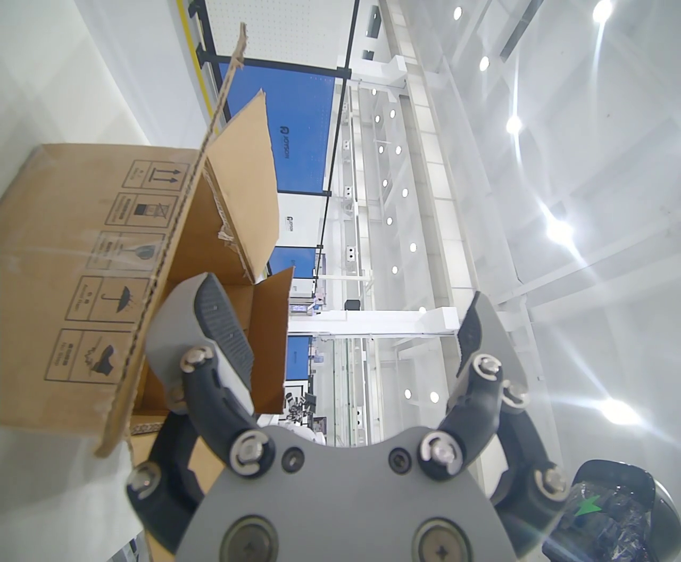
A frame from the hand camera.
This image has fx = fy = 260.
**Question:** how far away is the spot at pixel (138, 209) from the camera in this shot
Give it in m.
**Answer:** 0.20 meters

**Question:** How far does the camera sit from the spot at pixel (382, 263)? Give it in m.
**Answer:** 7.12 meters

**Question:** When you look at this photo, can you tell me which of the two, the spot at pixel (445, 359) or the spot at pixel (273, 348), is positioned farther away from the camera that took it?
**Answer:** The spot at pixel (445, 359)

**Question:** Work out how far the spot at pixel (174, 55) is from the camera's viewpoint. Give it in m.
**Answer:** 1.45 meters

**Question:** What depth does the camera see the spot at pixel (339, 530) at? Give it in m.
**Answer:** 0.05 meters

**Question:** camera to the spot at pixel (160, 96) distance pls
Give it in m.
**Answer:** 1.37 meters

